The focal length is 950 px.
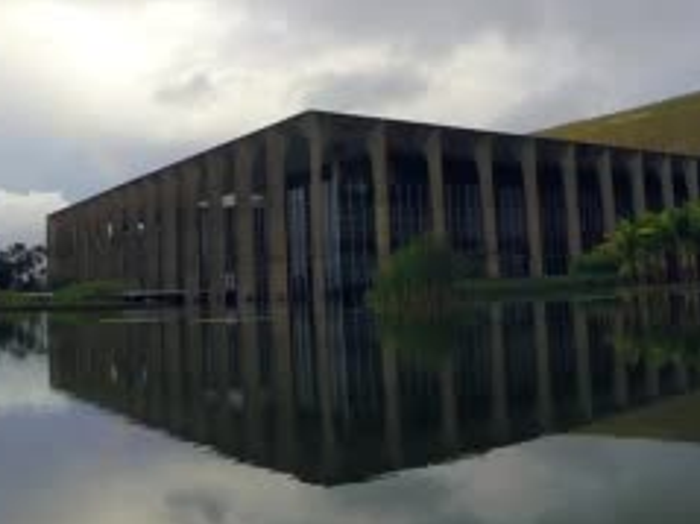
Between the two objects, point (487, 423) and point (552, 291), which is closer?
point (487, 423)

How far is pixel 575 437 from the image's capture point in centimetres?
837

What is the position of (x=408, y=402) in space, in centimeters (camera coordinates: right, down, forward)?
(73, 164, 1146)

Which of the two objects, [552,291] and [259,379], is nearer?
[259,379]

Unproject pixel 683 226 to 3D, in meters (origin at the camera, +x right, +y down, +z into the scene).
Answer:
(12.50, -1.28, 34.41)

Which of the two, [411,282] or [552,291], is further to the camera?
[552,291]

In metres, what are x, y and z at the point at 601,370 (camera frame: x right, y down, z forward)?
(3.38, 1.44, 12.57)

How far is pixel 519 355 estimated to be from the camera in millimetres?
15588

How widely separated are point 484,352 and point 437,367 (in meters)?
2.00

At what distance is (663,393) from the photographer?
10.1 meters

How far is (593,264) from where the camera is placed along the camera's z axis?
44120 mm

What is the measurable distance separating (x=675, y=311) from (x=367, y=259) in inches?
1210

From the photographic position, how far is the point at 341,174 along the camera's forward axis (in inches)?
2068

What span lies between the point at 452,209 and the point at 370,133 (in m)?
10.9

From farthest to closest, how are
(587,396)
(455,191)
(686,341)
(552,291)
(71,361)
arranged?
1. (455,191)
2. (552,291)
3. (71,361)
4. (686,341)
5. (587,396)

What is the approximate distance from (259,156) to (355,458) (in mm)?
45258

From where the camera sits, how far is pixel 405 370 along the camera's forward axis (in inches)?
581

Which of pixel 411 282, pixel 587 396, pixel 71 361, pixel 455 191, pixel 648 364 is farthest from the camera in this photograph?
pixel 455 191

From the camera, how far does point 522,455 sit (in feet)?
25.9

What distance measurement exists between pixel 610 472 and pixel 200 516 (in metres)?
2.90

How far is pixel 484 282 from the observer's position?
41.6 m

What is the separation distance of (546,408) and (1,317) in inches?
1693

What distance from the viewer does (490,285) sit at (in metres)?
40.7
